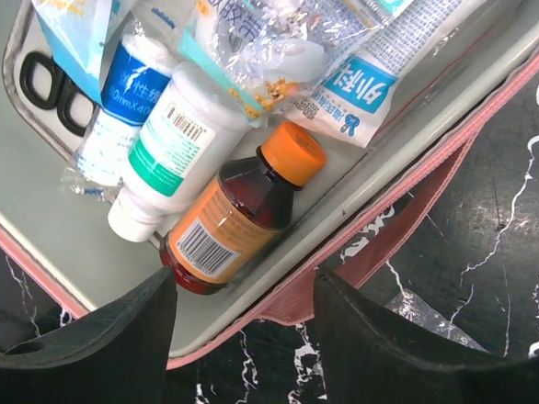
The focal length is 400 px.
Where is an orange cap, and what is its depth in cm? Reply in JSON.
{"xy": [294, 154], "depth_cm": 17.8}
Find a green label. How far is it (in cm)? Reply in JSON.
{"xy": [172, 151], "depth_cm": 18.9}
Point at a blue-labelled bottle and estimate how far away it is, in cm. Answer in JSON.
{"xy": [116, 110], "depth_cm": 20.5}
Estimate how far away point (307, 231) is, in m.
0.16
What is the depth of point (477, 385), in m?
0.04
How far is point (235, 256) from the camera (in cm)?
20.1
